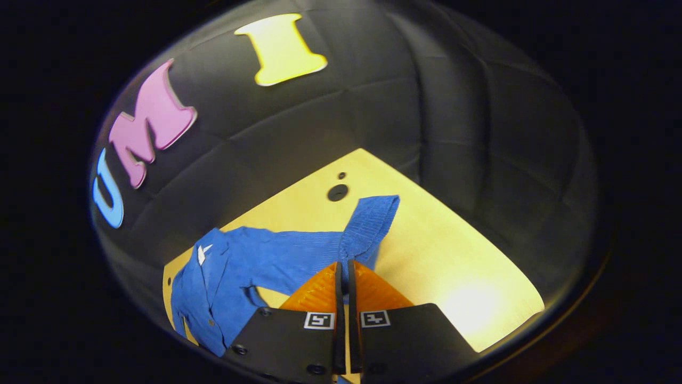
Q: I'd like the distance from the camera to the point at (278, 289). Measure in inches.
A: 9.4 inches
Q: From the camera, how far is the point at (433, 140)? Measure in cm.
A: 53.1 centimeters
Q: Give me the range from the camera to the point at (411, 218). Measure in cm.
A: 27.3 centimeters
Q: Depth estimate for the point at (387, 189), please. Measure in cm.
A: 34.9 centimeters
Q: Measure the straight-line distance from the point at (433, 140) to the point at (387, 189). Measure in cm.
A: 37.2 centimeters
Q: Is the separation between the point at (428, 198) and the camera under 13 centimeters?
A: No
